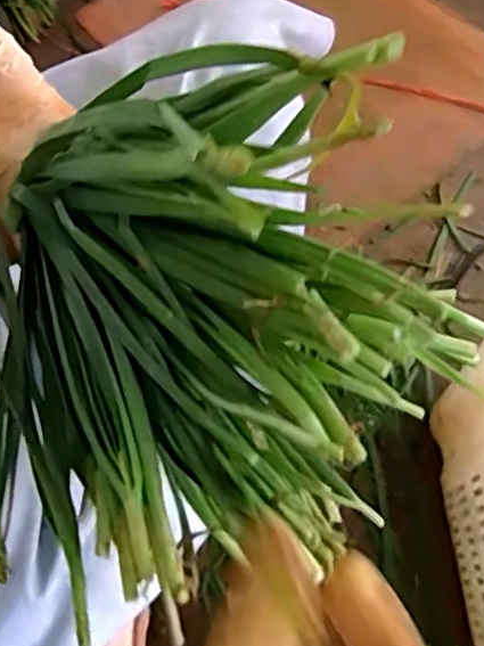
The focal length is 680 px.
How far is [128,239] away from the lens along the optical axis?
0.895 feet

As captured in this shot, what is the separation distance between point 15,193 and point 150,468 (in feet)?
0.46

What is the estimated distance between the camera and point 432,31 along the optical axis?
0.73m

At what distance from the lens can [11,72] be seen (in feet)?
1.13

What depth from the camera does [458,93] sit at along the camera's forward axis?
68.8 centimetres

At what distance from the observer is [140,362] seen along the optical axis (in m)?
0.28

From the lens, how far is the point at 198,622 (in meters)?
0.76

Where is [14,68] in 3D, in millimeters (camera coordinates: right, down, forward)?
(-127, -141, 346)

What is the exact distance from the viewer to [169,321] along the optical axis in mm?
261

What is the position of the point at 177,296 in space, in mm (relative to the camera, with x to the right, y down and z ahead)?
(-26, -12, 267)

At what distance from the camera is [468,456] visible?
69.8cm

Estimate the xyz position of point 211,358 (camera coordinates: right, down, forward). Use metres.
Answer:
(-0.013, 0.010, 0.260)

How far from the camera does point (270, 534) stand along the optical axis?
203mm
